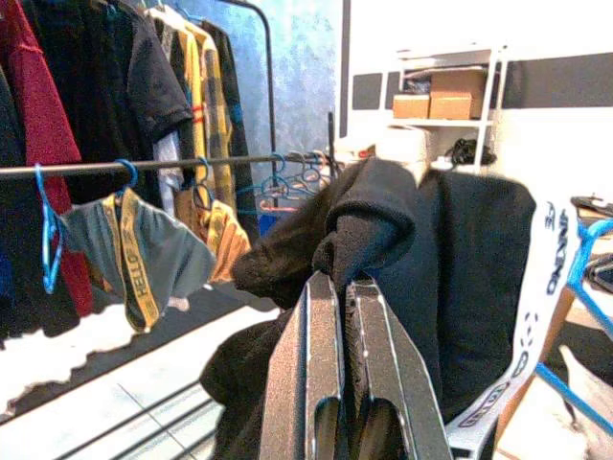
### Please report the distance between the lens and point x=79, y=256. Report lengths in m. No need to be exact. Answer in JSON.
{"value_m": 0.80}

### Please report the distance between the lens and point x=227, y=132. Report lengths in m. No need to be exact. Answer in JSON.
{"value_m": 1.01}

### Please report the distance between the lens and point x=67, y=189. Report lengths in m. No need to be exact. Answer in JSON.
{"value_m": 0.83}

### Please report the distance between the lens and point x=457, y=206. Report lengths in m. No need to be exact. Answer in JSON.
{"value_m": 0.13}

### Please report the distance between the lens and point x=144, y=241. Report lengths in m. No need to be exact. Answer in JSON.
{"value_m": 0.77}

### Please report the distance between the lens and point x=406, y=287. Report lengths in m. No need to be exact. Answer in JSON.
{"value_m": 0.11}

